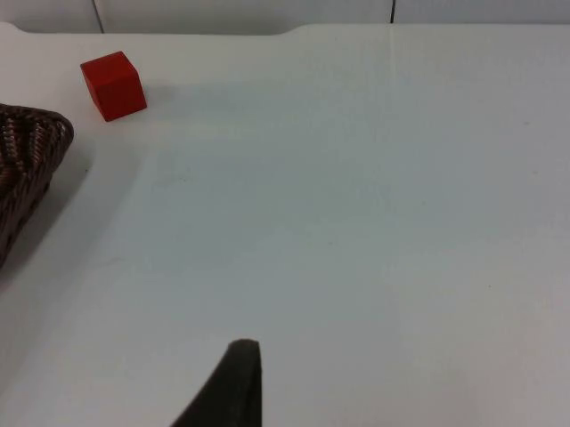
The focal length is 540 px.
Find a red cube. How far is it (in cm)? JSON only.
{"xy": [112, 84], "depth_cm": 58.0}
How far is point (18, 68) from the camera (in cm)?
68.2
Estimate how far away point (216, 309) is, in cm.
44.7
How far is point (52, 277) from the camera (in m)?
0.474
